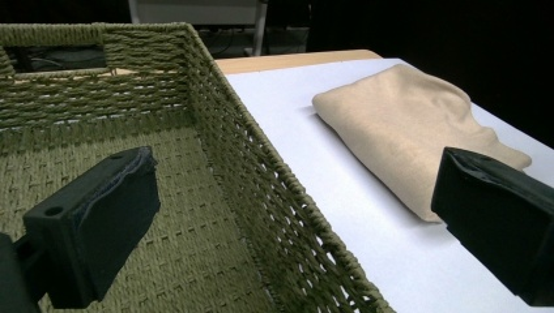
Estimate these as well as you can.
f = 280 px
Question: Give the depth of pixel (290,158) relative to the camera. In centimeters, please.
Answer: 36.6 centimeters

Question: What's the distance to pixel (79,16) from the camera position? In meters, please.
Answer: 1.664 meters

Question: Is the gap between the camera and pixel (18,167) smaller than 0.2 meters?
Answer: nope

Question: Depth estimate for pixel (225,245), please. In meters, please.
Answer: 0.258 meters

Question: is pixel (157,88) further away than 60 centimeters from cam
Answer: nope

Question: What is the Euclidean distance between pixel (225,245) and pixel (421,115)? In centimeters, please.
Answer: 32.4 centimeters

